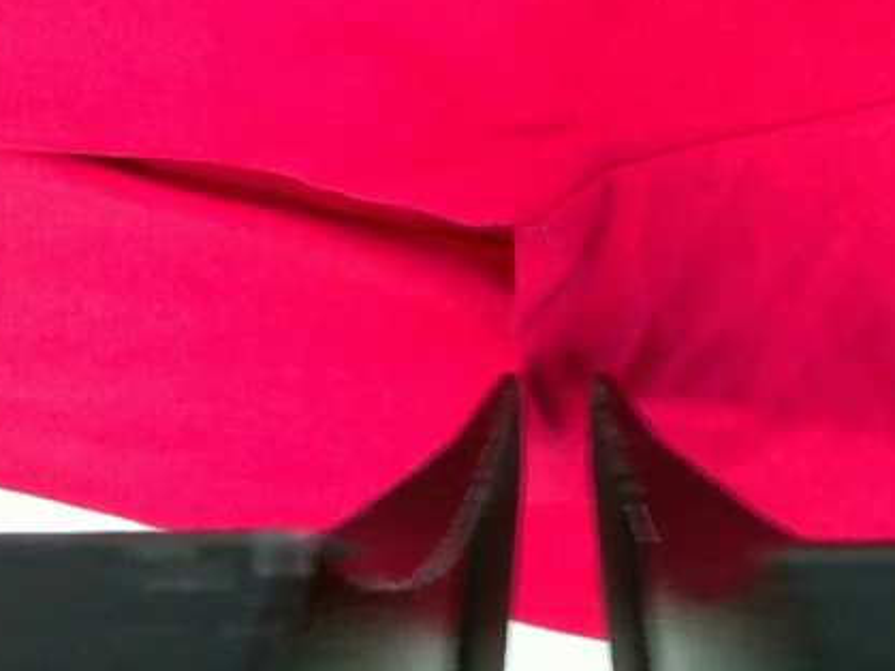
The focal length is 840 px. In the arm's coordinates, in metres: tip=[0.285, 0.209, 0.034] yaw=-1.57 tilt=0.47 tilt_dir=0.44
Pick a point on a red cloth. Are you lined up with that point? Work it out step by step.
Red cloth: pixel (821, 58)
Spot straight below the gripper: (575, 334)
Offset right in the picture ≈ 0.039 m
Offset up in the picture ≈ 0.054 m
Picture right, in the arm's axes = (cos(yaw), sin(yaw)) = (cos(-1.57), sin(-1.57)) = (0.001, -1.000)
Picture up, in the arm's axes = (-sin(yaw), cos(yaw)) = (1.000, 0.001)
Move = offset right × picture right + offset up × picture up = 0.039 × (0.001, -1.000) + 0.054 × (1.000, 0.001) = (0.054, -0.039) m
Goal = tip + move = (0.285, 0.209) + (0.054, -0.039) = (0.339, 0.170) m
Length of the move = √(0.054² + (-0.039)²) = 0.067 m
Lined up (within 0.02 m)? 0.067 ≥ 0.02, so no
